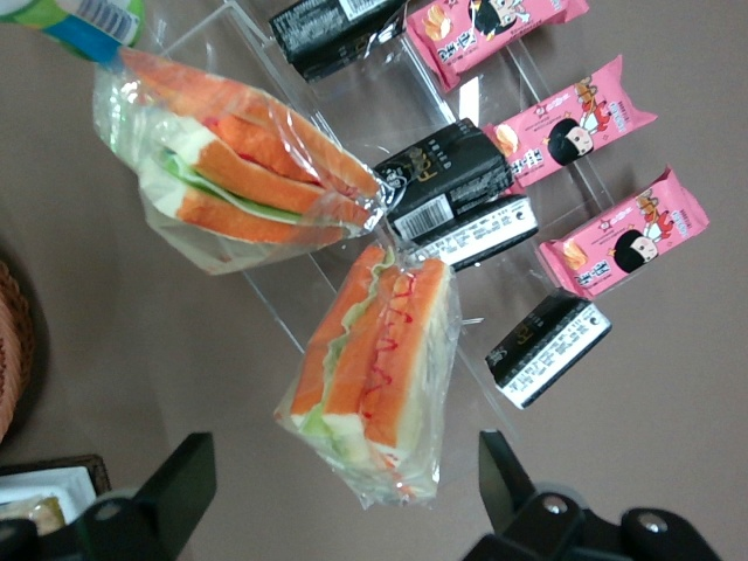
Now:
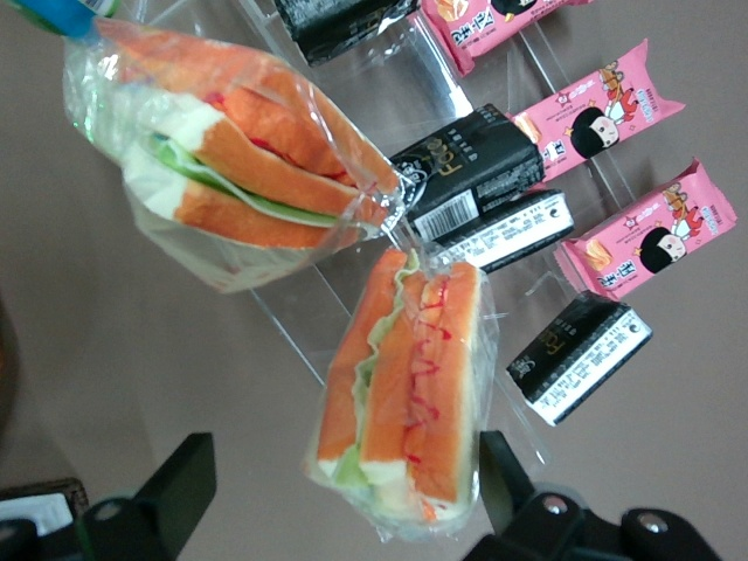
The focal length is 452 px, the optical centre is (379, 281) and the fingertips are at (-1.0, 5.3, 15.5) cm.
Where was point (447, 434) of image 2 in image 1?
[396, 396]
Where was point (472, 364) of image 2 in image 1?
[428, 343]
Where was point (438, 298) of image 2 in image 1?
[407, 288]
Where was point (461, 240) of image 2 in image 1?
[436, 239]
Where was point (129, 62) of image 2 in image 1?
[146, 89]
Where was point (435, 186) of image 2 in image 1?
[413, 191]
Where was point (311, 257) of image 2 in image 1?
[295, 251]
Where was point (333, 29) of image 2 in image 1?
[324, 53]
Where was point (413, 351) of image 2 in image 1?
[379, 331]
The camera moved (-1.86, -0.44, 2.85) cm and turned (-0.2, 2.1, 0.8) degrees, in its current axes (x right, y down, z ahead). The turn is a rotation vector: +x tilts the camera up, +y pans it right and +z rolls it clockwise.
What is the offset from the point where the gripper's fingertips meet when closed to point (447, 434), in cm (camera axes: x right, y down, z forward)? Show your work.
Match in image 1: (396, 396)
Lens distortion: small
Without the rotation = (396, 396) rotated by (0.2, -2.1, -0.8) degrees = (381, 394)
Shift in x = 381 - 447 = -66 px
Pixels from centre = 381 - 379 = 2 px
Depth = (focal length * move right - pixels from centre * move ahead) / shift = (452 * (-1.86) - 2 * 2.85) / (-66) = (-840.72 - 5.7) / (-66) = -846.42 / (-66) = 12.8 cm
Right of the camera = (x - centre x) * depth / focal length = (447 - 379) * 12.8 / 452 = 1.9 cm
Down from the camera = (y - centre y) * depth / focal length = (434 - 281) * 12.8 / 452 = 4.3 cm
Offset = (right, down, depth) - fingertips = (1.9, 4.3, 12.8) - (-1.0, 5.3, 15.5) = (2.9, -1.0, -2.7) cm
Between the fingers? maybe
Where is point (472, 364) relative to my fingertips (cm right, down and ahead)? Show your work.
Match in image 1: (428, 343)
Lens distortion: small
Without the rotation = (428, 343) rotated by (0.2, -2.1, -0.8) degrees = (412, 341)
Shift in x = 412 - 472 = -60 px
Pixels from centre = 412 - 379 = 33 px
Depth = (focal length * move right - pixels from centre * move ahead) / shift = (452 * (-1.86) - 33 * 2.85) / (-60) = (-840.72 - 94.05) / (-60) = -934.77 / (-60) = 15.6 cm
Right of the camera = (x - centre x) * depth / focal length = (472 - 379) * 15.6 / 452 = 3.2 cm
Down from the camera = (y - centre y) * depth / focal length = (364 - 281) * 15.6 / 452 = 2.9 cm
Offset = (right, down, depth) - fingertips = (3.2, 2.9, 15.6) - (-1.0, 5.3, 15.5) = (4.2, -2.4, 0.1) cm
Between the fingers? no
